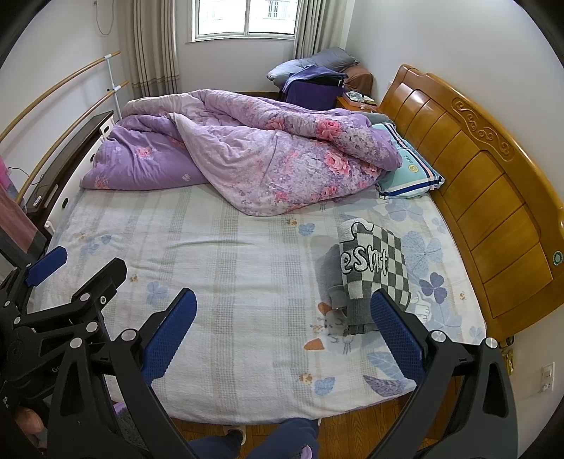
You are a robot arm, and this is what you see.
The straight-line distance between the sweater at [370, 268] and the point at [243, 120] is 99 cm.
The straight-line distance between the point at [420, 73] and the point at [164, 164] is 172 cm.
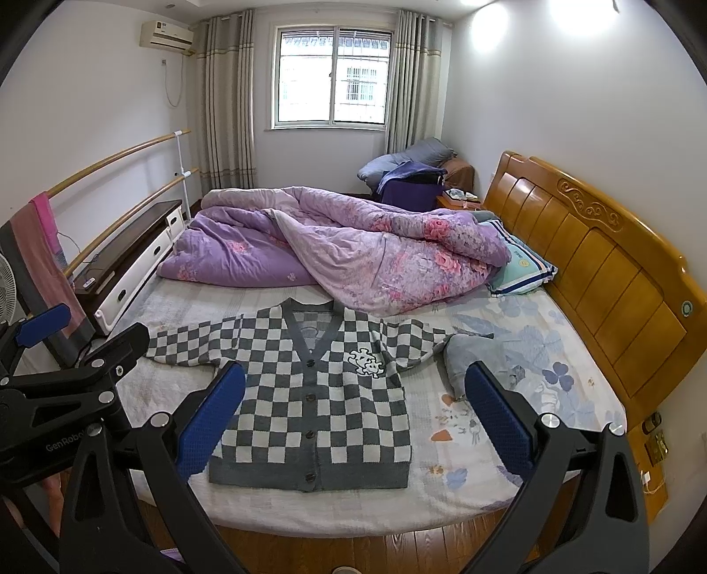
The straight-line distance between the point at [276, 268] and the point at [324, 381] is 55 cm.
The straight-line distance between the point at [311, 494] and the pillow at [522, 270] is 130 cm.
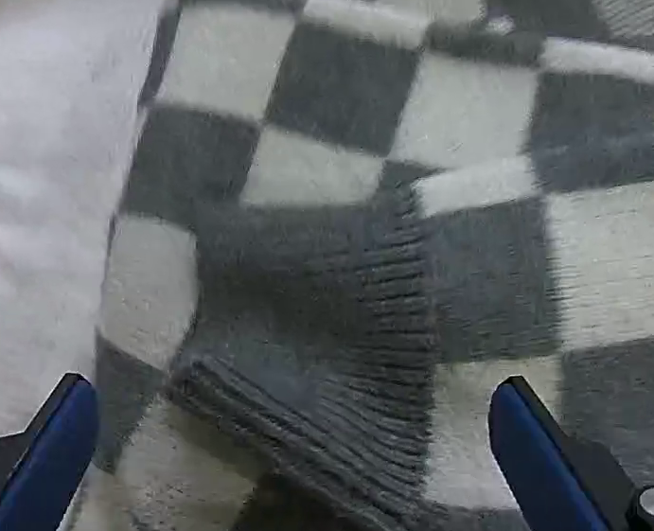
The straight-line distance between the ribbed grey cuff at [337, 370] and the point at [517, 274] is 7 cm.
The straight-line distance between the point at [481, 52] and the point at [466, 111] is 3 cm.
